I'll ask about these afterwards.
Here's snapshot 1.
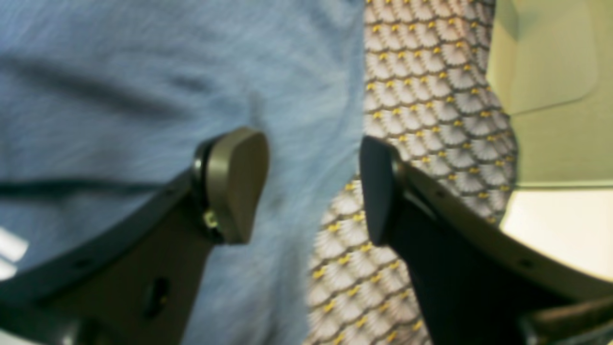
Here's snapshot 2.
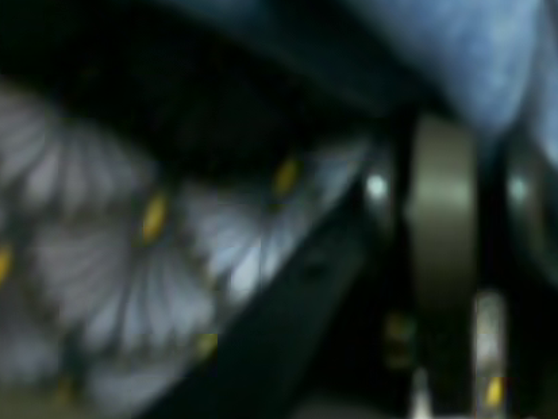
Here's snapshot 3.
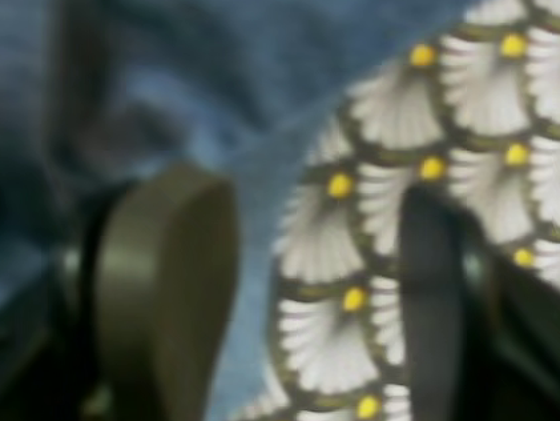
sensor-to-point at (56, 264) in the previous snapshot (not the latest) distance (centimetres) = 14.4
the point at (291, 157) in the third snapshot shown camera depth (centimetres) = 16.9
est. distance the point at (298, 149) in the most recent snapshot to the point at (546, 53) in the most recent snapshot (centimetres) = 8.0
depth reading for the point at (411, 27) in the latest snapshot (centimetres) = 13.6
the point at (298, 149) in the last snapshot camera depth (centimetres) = 16.9
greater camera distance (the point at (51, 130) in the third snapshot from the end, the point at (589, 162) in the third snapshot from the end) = point at (589, 162) in the third snapshot from the end
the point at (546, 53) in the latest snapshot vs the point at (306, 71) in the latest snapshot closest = point at (306, 71) in the latest snapshot
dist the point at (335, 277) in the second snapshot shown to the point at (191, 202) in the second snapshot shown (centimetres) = 6.5
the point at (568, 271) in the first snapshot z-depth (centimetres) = 5.1
